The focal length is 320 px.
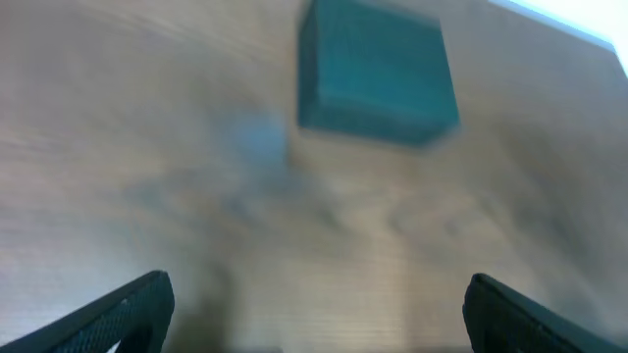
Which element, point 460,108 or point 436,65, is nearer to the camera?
point 436,65

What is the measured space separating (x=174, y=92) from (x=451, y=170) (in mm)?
407

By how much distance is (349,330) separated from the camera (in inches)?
13.93

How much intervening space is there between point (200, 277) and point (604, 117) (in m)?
0.902

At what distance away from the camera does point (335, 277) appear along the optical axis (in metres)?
0.370

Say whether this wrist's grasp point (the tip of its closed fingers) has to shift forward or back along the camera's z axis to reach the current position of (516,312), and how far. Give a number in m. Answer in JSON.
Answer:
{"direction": "back", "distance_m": 0.024}

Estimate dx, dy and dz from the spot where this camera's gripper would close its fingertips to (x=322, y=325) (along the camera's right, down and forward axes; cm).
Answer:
(0.7, 12.8, 25.1)

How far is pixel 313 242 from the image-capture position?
375 mm

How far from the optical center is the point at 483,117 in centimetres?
56.6

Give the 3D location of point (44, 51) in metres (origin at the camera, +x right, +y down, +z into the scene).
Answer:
(-0.296, -0.136, 0.343)

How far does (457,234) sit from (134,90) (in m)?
0.457

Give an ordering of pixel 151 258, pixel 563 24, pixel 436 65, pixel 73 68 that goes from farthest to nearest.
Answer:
pixel 563 24, pixel 436 65, pixel 73 68, pixel 151 258

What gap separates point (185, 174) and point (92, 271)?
12.5cm

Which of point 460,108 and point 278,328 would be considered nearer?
point 278,328

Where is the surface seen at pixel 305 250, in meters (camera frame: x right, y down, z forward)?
(-0.013, 0.085, 0.369)

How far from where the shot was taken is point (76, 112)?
333 millimetres

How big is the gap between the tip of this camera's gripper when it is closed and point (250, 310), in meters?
0.262

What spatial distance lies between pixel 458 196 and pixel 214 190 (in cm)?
35.1

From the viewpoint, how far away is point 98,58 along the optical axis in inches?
14.23

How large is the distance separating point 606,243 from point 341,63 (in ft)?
1.905

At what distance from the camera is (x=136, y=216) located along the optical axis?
32.0cm

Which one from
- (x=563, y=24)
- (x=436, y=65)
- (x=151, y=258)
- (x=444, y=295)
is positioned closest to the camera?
(x=151, y=258)

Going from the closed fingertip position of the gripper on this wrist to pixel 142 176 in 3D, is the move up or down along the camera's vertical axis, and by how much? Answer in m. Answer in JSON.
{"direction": "up", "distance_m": 0.033}

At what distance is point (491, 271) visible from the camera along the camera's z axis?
0.452 meters

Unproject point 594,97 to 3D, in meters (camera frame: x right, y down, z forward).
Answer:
(0.645, -0.184, 0.733)

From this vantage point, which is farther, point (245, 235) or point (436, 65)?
point (436, 65)

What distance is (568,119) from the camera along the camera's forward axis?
664 mm
